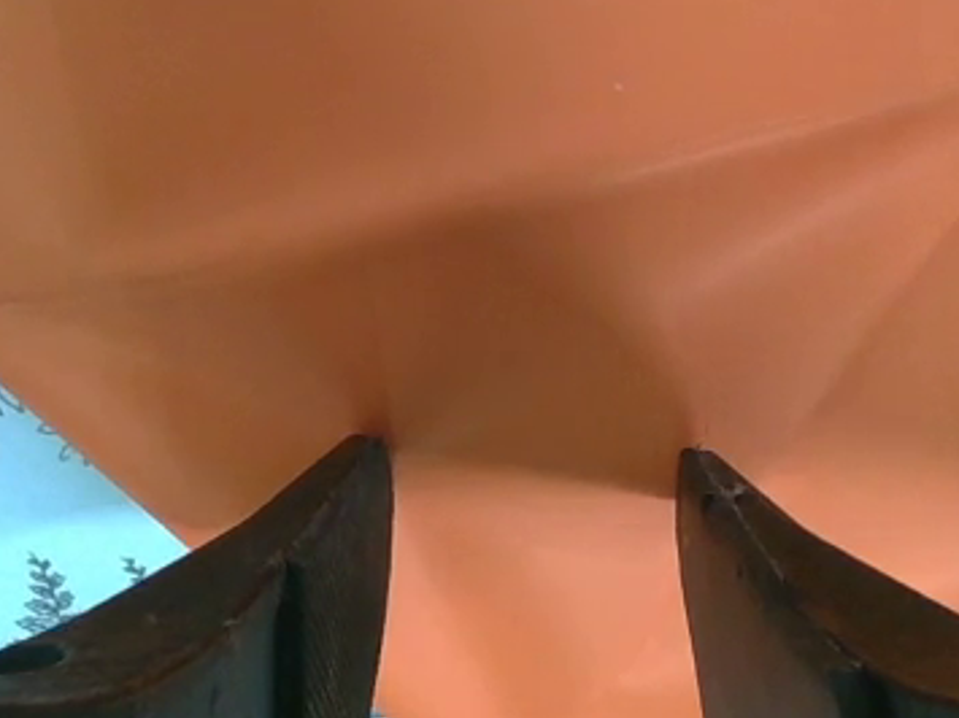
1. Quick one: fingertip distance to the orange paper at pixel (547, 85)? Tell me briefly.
Around 5 cm to the orange paper.
